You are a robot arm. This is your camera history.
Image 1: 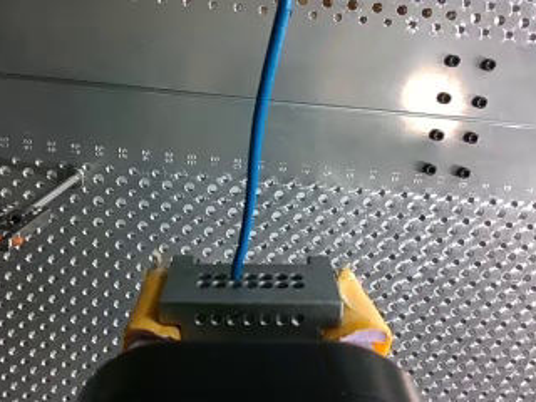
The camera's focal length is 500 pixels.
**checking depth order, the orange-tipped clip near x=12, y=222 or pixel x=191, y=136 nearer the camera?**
orange-tipped clip near x=12, y=222

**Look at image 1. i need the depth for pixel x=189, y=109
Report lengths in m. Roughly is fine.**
0.42

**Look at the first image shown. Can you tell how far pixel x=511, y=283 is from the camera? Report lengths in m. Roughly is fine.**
0.49

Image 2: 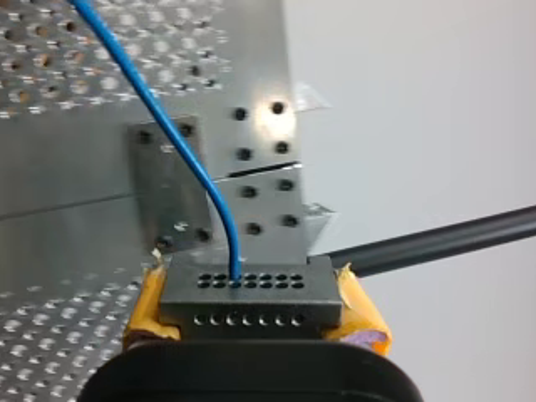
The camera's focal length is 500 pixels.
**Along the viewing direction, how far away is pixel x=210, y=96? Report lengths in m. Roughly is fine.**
0.37

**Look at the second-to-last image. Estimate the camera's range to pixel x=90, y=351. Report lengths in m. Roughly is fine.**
0.48

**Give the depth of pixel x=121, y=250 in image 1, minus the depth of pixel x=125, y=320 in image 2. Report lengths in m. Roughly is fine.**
0.08

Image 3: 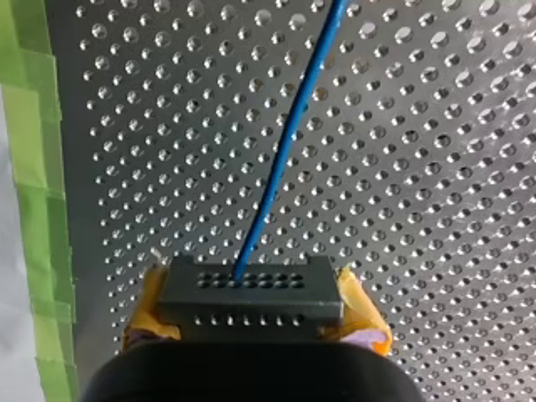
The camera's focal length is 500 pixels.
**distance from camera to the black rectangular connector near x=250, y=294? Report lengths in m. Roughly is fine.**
0.12

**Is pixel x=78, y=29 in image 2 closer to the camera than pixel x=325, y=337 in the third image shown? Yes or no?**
no

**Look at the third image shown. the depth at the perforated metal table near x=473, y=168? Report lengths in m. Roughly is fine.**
0.33

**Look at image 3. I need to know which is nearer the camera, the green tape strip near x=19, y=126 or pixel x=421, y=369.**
green tape strip near x=19, y=126

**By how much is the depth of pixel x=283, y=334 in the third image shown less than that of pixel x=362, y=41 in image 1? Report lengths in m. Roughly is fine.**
0.30

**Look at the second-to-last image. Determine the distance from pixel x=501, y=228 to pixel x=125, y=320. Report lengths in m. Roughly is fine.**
0.35

